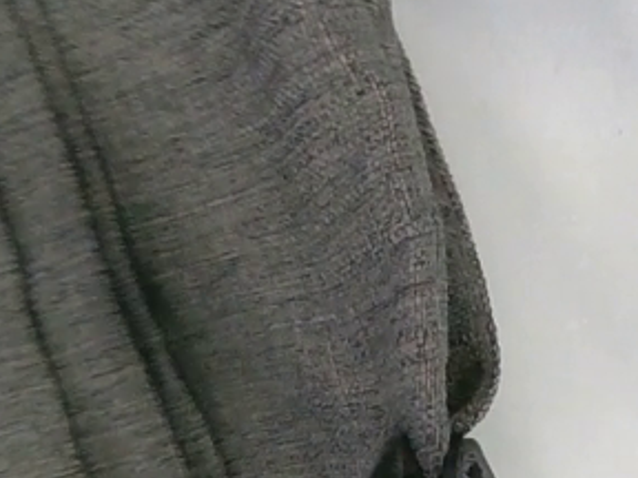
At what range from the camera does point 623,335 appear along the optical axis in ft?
0.571

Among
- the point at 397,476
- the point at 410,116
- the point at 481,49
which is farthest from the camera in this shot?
the point at 481,49

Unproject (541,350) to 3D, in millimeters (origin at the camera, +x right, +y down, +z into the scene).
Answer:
(46, 23, 174)

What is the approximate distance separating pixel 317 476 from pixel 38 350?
0.052 metres

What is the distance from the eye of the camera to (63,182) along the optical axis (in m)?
0.155

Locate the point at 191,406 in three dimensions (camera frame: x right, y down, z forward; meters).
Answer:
(-0.023, 0.030, 0.157)

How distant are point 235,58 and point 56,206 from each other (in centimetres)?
3.9

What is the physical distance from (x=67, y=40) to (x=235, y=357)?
60 mm

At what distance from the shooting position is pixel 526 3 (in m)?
0.172

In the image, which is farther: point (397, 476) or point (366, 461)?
point (366, 461)

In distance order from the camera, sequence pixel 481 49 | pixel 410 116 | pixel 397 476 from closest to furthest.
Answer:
pixel 397 476, pixel 410 116, pixel 481 49

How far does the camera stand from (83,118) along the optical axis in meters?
0.158

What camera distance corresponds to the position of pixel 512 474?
0.175m

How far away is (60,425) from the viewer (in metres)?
0.150

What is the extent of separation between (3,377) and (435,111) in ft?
0.302

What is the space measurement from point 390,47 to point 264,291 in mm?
46

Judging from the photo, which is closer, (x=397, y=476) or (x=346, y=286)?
(x=397, y=476)

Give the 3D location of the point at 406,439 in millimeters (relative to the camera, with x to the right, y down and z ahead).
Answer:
(14, 32, 137)

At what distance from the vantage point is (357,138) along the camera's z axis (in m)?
0.141

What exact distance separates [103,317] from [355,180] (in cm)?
5.0

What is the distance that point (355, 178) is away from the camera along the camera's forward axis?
142 millimetres

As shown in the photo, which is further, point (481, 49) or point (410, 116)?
point (481, 49)

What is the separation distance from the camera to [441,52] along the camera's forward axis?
0.172 meters
